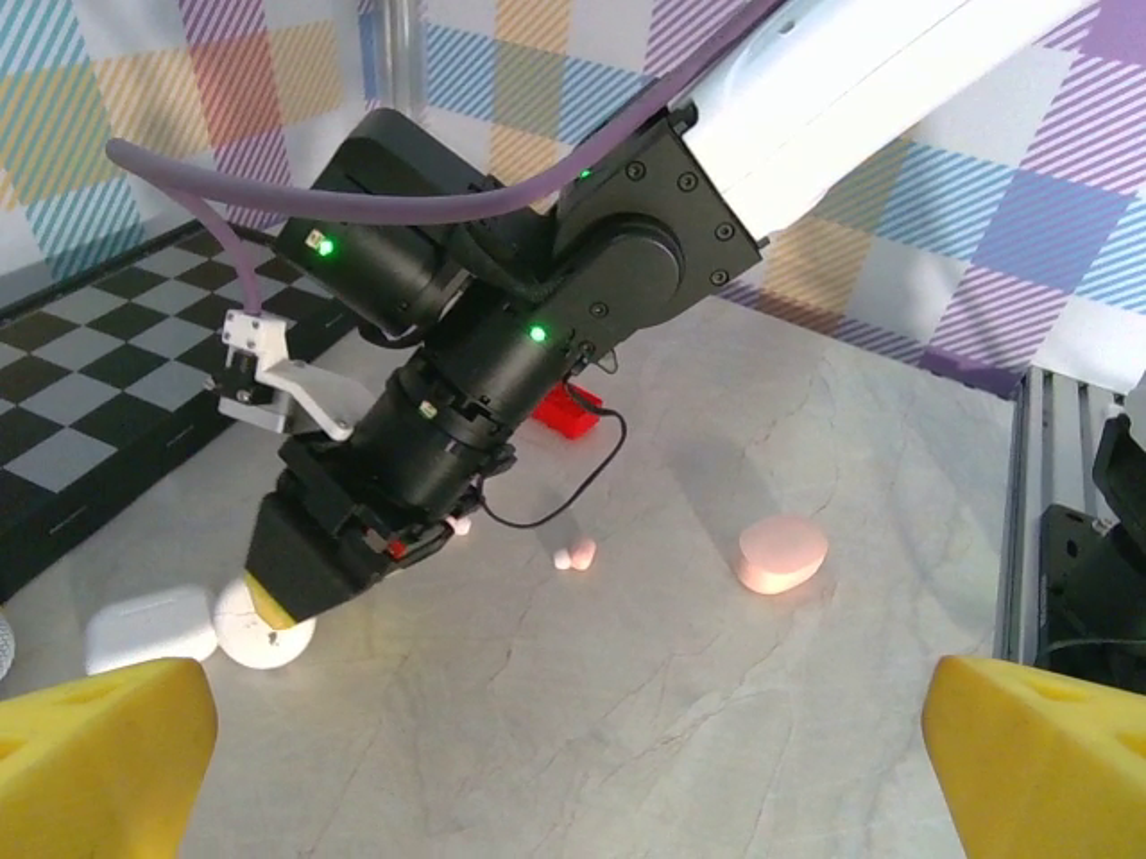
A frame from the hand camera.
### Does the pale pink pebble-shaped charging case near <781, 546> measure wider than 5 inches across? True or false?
False.

